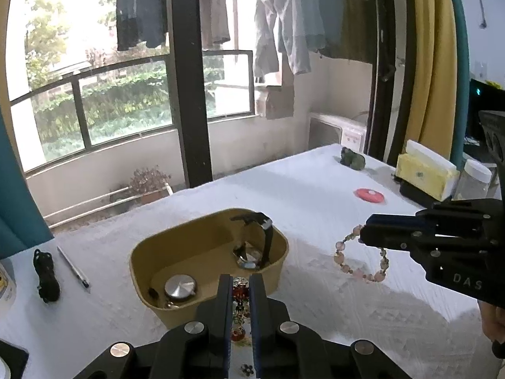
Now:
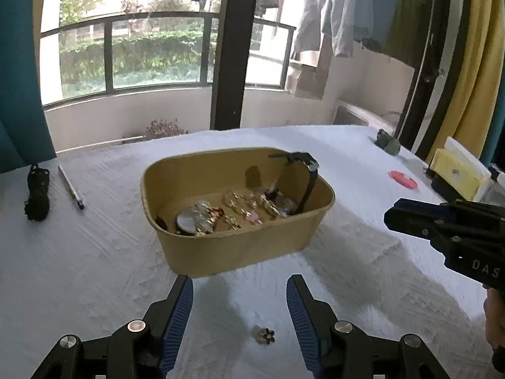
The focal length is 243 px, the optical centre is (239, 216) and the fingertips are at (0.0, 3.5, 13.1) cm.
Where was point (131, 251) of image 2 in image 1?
[134, 317]
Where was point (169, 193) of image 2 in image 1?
[155, 264]
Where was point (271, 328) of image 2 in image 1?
[249, 363]
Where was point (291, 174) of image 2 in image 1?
[253, 228]
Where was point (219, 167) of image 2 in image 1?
[190, 235]
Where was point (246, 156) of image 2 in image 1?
[212, 220]
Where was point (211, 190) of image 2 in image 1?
[190, 254]
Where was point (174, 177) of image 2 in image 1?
[157, 251]
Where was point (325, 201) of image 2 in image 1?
[283, 251]
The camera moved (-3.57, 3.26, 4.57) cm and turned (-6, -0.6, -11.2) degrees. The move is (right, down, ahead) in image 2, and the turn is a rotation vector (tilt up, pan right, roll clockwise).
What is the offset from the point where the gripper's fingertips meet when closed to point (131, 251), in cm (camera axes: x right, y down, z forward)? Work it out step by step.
In image 1: (134, 317)
Lens distortion: too large to triangulate
Depth ≈ 20.4 cm
Right of the camera ≈ -9.8 cm
Down from the camera ≈ 3.1 cm
Offset = (right, down, depth) - fingertips = (-9.8, 3.1, 20.4) - (0.0, 3.5, 13.1) = (-9.8, -0.4, 7.3) cm
Between the fingers? no
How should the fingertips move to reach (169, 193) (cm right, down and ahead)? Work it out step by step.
In image 1: (155, 264)
Lens distortion: too large to triangulate
Depth ≈ 24.2 cm
Right of the camera ≈ -7.2 cm
Down from the camera ≈ -2.4 cm
Offset = (right, down, depth) - fingertips = (-7.2, -2.4, 24.2) - (0.0, 3.5, 13.1) = (-7.2, -5.9, 11.1) cm
Between the fingers? no
